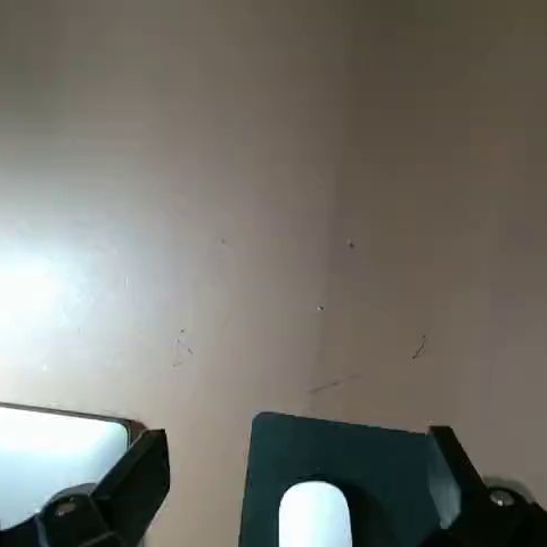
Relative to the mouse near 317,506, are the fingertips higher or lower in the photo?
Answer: In the photo, the fingertips appear higher than the mouse near 317,506.
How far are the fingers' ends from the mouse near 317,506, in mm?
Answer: From the end effector fingertips to the mouse near 317,506 it is 221 millimeters.
